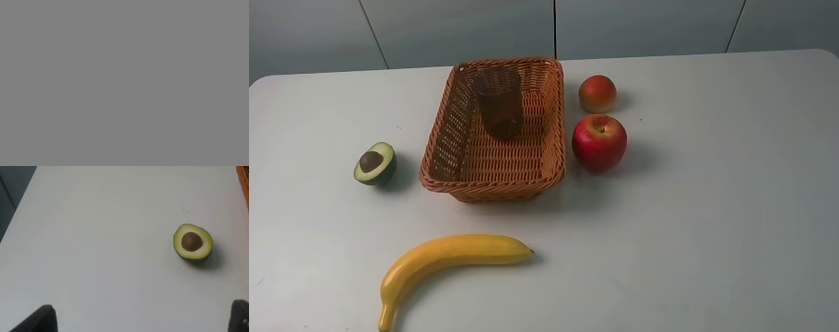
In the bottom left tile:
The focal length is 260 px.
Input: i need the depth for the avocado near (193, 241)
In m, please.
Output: That's 0.410 m.
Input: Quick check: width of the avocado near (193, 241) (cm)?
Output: Close to 6.4 cm.
